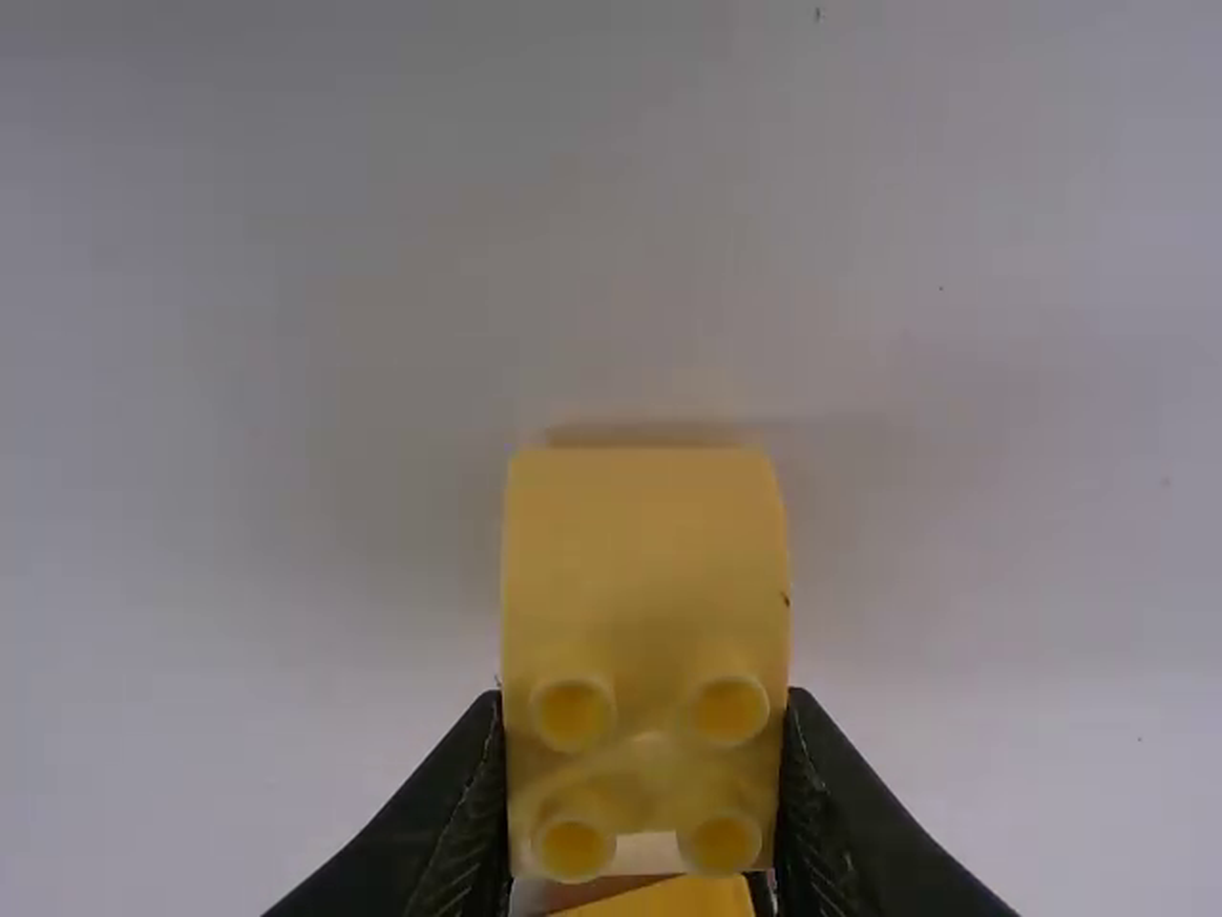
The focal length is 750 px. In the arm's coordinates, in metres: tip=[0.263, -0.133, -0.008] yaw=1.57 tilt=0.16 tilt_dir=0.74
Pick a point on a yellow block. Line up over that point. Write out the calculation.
Yellow block: at (646, 562)
Where the gripper would land: (631, 736)
Error right in the picture ≈ 0.002 m
Error up in the picture ≈ 0.027 m
Picture right, in the arm's axes = (cos(yaw), sin(yaw)) = (cos(1.57), sin(1.57)) = (0.001, 1.000)
Picture up, in the arm's axes = (-sin(yaw), cos(yaw)) = (-1.000, 0.001)
Move = error right × picture right + error up × picture up = 0.002 × (0.001, 1.000) + 0.027 × (-1.000, 0.001) = (-0.027, 0.002) m
Target = tip + move = (0.263, -0.133) + (-0.027, 0.002) = (0.236, -0.131) m
Length of the move = √((-0.027)² + 0.002²) = 0.027 m
Lined up already (within 0.02 m)? 0.027 ≥ 0.02, so no
